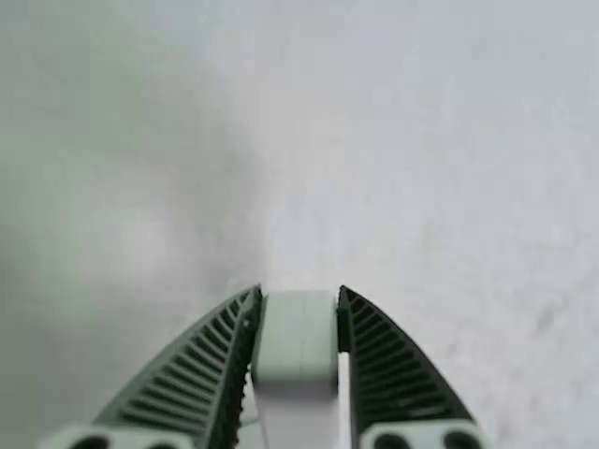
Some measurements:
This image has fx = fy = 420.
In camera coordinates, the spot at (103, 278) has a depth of 171 millimeters.
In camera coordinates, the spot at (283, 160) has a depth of 149 millimeters.
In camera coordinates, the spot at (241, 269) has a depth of 168 millimeters.
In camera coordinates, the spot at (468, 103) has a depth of 140 millimeters.
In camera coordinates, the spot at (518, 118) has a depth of 141 millimeters.
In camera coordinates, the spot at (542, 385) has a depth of 185 millimeters.
